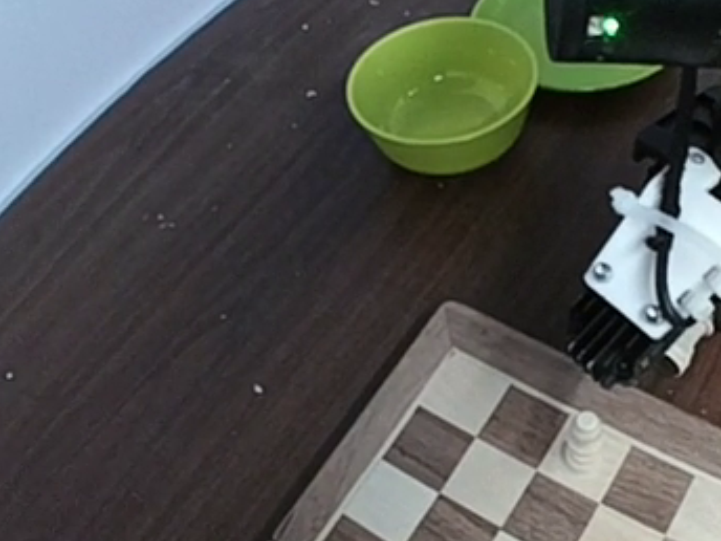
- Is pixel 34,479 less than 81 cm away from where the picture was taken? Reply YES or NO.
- YES.
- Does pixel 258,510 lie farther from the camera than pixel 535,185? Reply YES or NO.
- NO.
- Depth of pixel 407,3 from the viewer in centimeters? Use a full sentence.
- Looking through the camera, pixel 407,3 is about 53.7 cm away.
